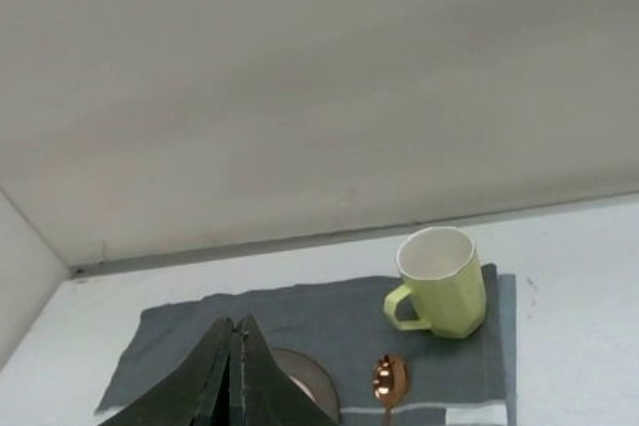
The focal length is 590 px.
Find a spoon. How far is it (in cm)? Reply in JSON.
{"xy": [390, 376], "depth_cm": 63.7}
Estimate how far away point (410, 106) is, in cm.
74.7
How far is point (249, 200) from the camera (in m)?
0.929
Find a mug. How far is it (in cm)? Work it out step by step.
Location: (437, 259)
Edge pixels: (430, 330), (449, 226)
Span in pixels = sqrt((449 - 430)**2 + (330 - 226)**2) = 106 px
Actual span ~ 11.5 cm
Depth = focal length * actual span / span in pixels = 590 * 11.5 / 106 = 64.0 cm
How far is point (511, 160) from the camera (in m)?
0.756
